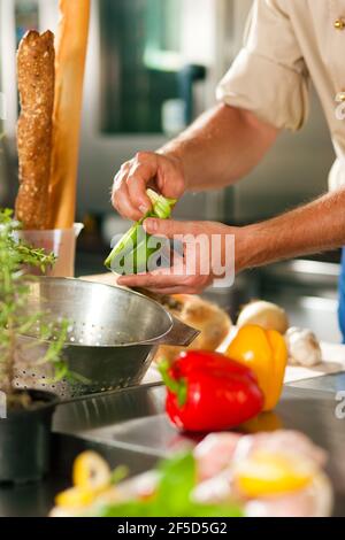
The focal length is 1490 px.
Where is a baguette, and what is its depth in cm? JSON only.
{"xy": [36, 128], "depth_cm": 247.7}
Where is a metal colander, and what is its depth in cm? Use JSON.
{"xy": [97, 336], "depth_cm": 214.6}
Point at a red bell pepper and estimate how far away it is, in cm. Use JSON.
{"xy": [209, 392], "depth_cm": 174.3}
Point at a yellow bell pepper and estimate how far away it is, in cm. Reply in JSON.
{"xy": [262, 359], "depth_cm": 187.0}
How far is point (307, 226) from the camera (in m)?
2.445
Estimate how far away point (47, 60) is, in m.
2.476
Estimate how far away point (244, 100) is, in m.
3.025
